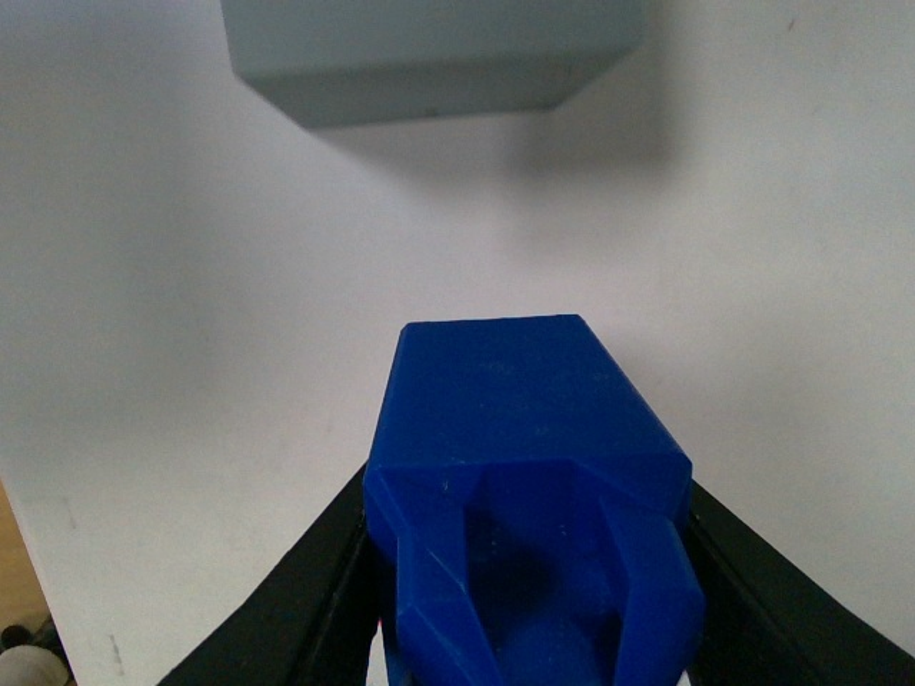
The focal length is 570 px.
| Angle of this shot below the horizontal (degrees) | 78 |
